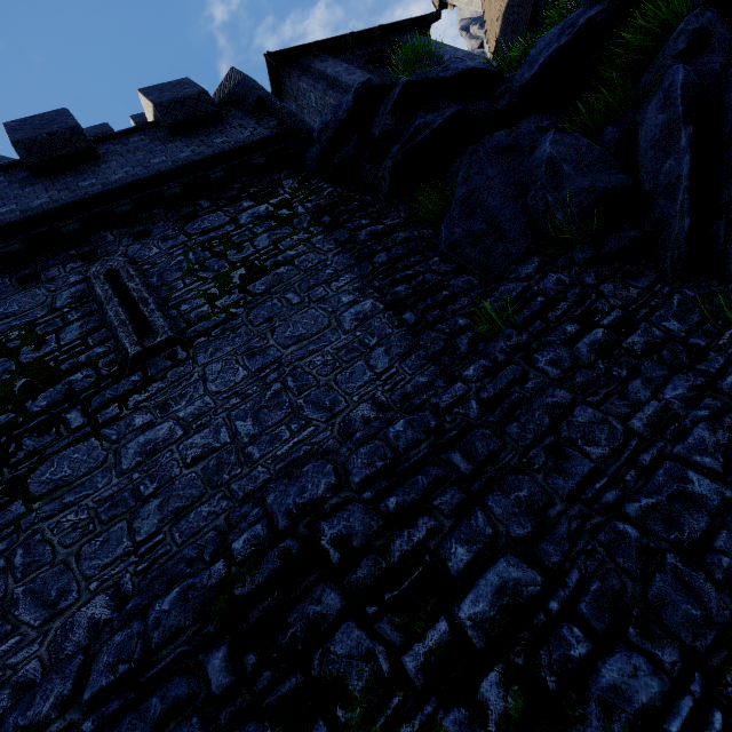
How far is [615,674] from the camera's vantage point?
2.76 metres

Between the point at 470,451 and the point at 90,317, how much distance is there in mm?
6254

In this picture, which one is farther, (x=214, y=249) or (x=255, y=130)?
(x=255, y=130)

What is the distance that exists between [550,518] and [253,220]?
724cm

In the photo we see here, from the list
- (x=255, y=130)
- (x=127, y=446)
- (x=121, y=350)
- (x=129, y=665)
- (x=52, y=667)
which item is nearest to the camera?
(x=129, y=665)

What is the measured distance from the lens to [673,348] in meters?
4.67

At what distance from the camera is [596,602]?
3131 millimetres

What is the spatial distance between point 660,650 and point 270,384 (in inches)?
189

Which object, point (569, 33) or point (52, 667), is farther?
point (569, 33)

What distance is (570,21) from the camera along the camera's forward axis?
23.2 ft

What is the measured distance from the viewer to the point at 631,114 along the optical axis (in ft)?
20.3

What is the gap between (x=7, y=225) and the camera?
6.76 m

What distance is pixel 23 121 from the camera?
8.16m

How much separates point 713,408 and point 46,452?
26.4 feet

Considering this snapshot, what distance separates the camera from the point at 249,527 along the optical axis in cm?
398

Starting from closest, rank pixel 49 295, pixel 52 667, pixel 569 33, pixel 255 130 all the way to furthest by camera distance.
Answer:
pixel 52 667, pixel 49 295, pixel 569 33, pixel 255 130

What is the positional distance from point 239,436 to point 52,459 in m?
2.34

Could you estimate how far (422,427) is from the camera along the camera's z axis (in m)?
4.48

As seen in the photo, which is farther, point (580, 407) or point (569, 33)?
point (569, 33)

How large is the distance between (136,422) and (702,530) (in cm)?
645

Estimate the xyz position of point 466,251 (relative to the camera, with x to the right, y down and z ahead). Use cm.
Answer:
(174, -200, 636)

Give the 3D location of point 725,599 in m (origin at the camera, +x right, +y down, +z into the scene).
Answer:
(3.06, 1.99, 3.12)

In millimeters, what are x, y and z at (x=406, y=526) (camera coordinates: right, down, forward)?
(412, 1631, 3715)
